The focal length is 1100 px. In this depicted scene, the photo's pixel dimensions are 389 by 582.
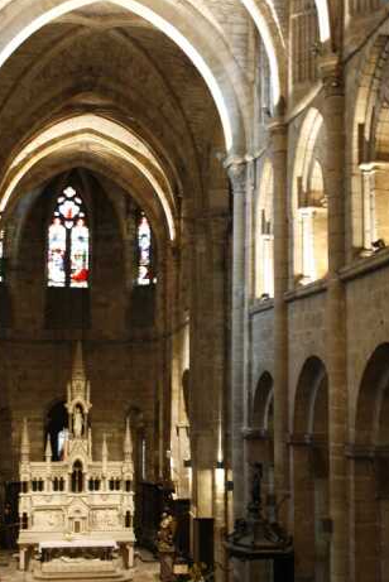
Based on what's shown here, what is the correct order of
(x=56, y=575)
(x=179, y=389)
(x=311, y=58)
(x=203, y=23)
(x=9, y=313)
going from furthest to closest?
(x=9, y=313)
(x=179, y=389)
(x=56, y=575)
(x=203, y=23)
(x=311, y=58)

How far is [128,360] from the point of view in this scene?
165ft

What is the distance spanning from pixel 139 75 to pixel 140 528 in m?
20.3

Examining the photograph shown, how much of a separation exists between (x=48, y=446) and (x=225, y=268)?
1488 cm

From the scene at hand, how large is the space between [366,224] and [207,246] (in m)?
17.5

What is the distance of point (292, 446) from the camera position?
2204 centimetres

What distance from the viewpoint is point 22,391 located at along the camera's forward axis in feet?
163

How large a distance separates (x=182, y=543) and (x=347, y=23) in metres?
23.6

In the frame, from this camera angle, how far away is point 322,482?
22.0 m

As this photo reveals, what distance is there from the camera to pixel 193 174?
35.6 m

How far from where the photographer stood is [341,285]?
1891 centimetres

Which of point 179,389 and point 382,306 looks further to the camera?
point 179,389

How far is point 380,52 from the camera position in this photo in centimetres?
1784

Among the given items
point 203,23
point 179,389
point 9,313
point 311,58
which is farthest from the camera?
point 9,313

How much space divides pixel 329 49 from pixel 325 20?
2.10 feet

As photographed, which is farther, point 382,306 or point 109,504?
point 109,504

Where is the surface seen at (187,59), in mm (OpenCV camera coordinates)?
(-213, -7184, 34078)

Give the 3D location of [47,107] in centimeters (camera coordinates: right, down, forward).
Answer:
(-494, -616, 3704)

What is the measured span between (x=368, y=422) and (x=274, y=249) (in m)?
6.20

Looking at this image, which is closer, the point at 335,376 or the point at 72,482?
the point at 335,376

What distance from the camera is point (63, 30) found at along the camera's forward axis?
33046 mm

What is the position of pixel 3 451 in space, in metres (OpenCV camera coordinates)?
(-8.39, 7.04, 48.63)

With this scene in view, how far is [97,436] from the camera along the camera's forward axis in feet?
161
